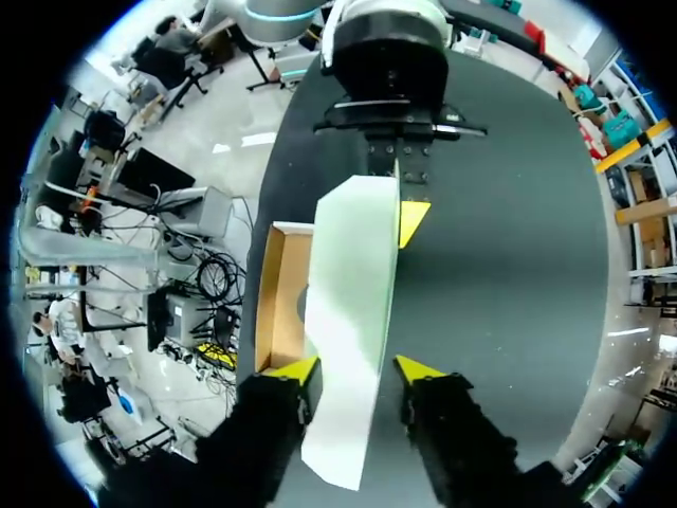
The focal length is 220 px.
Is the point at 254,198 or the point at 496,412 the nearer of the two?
the point at 496,412

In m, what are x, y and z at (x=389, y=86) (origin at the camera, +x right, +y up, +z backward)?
(0.025, 0.128, -0.112)

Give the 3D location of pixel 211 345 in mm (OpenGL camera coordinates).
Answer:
(-785, -406, -986)

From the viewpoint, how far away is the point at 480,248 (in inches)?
10.52

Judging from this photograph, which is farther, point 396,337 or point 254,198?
point 254,198

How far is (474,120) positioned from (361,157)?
225 mm

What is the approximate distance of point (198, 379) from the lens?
103.5cm

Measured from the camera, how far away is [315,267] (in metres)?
0.123

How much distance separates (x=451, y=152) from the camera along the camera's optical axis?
279 mm

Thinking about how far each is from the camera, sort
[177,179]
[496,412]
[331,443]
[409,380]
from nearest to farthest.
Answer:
[409,380], [331,443], [496,412], [177,179]

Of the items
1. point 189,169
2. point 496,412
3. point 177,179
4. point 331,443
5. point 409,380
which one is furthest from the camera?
point 189,169

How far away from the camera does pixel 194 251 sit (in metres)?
0.945

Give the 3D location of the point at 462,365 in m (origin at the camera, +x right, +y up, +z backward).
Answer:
(0.149, -0.129, -0.258)

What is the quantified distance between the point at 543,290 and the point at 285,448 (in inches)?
14.84

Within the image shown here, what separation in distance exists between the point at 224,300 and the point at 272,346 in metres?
0.882

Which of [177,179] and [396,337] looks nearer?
[396,337]

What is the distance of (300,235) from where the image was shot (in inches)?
11.24

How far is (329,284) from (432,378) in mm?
69

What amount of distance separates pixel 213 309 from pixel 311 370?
112.2cm

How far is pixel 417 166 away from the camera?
14.6cm

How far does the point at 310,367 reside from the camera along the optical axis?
0.095 m

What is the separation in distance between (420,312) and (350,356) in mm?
182

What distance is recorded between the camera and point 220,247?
3.294 feet
